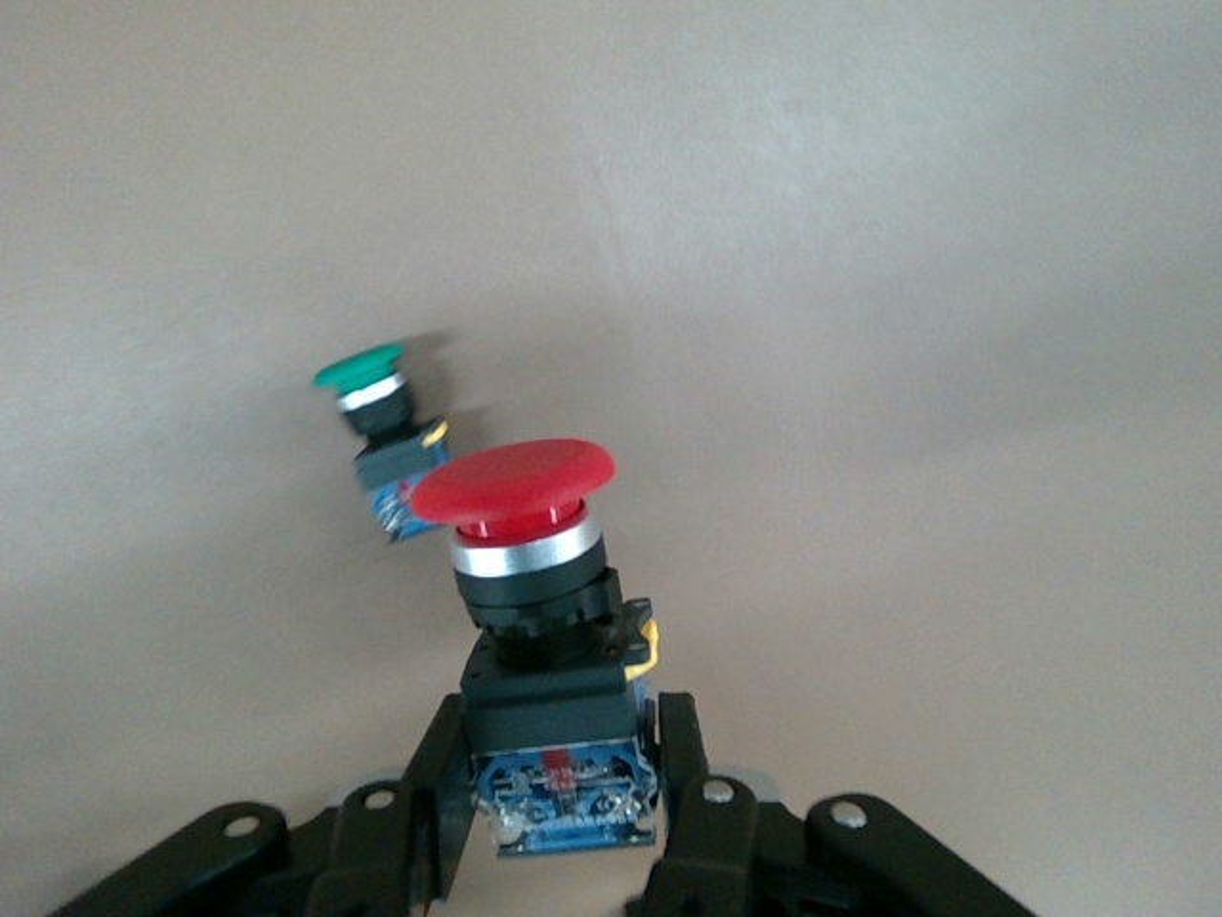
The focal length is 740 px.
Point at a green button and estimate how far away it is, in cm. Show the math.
Location: (367, 367)
Opposite edges: (319, 387), (401, 354)
Apparent span = √((401 - 319)² + (387 - 354)²) = 88 px
True span ≈ 3.5 cm
Depth = focal length × true span / apparent span = 740 × 3.5 / 88 = 29.4 cm
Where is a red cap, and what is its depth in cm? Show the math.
Location: (510, 495)
Opposite edges: (417, 515), (614, 471)
Apparent span = √((614 - 417)² + (515 - 471)²) = 202 px
True span ≈ 3.9 cm
Depth = focal length × true span / apparent span = 740 × 3.9 / 202 = 14.3 cm
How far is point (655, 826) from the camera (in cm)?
15.0
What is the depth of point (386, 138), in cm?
30.0
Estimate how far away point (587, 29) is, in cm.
28.9
